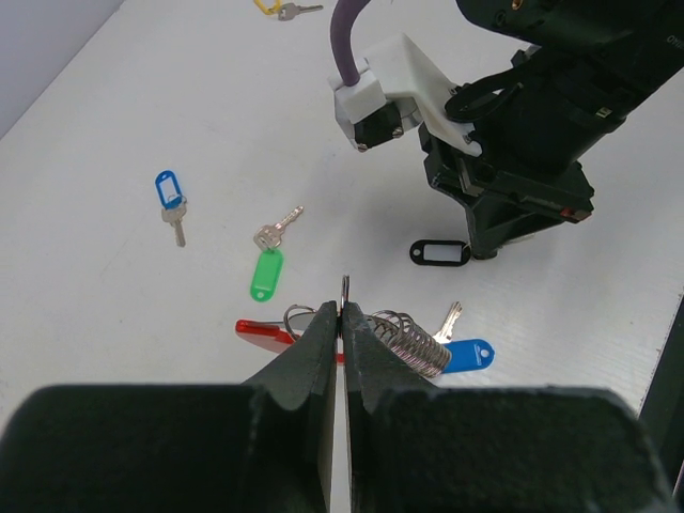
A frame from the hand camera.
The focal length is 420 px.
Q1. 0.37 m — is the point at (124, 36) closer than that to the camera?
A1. No

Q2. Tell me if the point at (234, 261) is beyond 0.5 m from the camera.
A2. No

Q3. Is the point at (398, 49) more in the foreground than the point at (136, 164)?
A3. Yes

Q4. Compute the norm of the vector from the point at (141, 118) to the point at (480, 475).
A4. 0.53 m

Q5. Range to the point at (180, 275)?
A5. 0.38 m

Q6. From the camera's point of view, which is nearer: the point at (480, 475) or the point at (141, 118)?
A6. The point at (480, 475)

